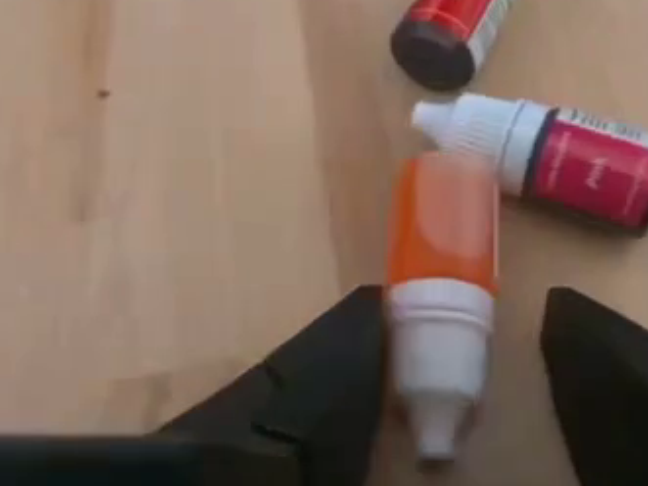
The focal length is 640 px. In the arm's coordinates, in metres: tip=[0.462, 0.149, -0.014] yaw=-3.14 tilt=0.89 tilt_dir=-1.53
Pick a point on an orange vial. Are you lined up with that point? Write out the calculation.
Orange vial: pixel (439, 245)
Going straight down, the gripper lands at: (479, 310)
Error right in the image ≈ -0.007 m
Error up in the image ≈ 0.004 m
Image right, in the arm's axes = (cos(yaw), sin(yaw)) = (cos(-3.14), sin(-3.14)) = (-1.000, -0.002)
Image up, in the arm's axes = (-sin(yaw), cos(yaw)) = (0.002, -1.000)
Move = error right · image right + error up · image up = -0.007 · (-1.000, -0.002) + 0.004 · (0.002, -1.000) = (0.007, -0.004) m
Target = tip + move = (0.462, 0.149) + (0.007, -0.004) = (0.469, 0.145) m
Length of the move = √(0.007² + (-0.004)²) = 0.008 m
Lined up (within 0.02 m)? 0.008 < 0.02, so yes
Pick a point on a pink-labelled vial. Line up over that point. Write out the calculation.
Pink-labelled vial: pixel (582, 157)
Going straight down, the gripper lands at: (479, 310)
Error right in the image ≈ 0.018 m
Error up in the image ≈ 0.021 m
Image right, in the arm's axes = (cos(yaw), sin(yaw)) = (cos(-3.14), sin(-3.14)) = (-1.000, -0.002)
Image up, in the arm's axes = (-sin(yaw), cos(yaw)) = (0.002, -1.000)
Move = error right · image right + error up · image up = 0.018 · (-1.000, -0.002) + 0.021 · (0.002, -1.000) = (-0.018, -0.021) m
Target = tip + move = (0.462, 0.149) + (-0.018, -0.021) = (0.444, 0.128) m
Length of the move = √((-0.018)² + (-0.021)²) = 0.028 m
Lined up before moving (within 0.02 m)? 0.028 ≥ 0.02, so no
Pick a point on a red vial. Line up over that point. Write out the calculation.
Red vial: pixel (459, 6)
Going straight down, the gripper lands at: (479, 310)
Error right in the image ≈ -0.002 m
Error up in the image ≈ 0.056 m
Image right, in the arm's axes = (cos(yaw), sin(yaw)) = (cos(-3.14), sin(-3.14)) = (-1.000, -0.002)
Image up, in the arm's axes = (-sin(yaw), cos(yaw)) = (0.002, -1.000)
Move = error right · image right + error up · image up = -0.002 · (-1.000, -0.002) + 0.056 · (0.002, -1.000) = (0.002, -0.056) m
Target = tip + move = (0.462, 0.149) + (0.002, -0.056) = (0.464, 0.093) m
Length of the move = √(0.002² + (-0.056)²) = 0.056 m
Lined up before moving (within 0.02 m)? 0.056 ≥ 0.02, so no
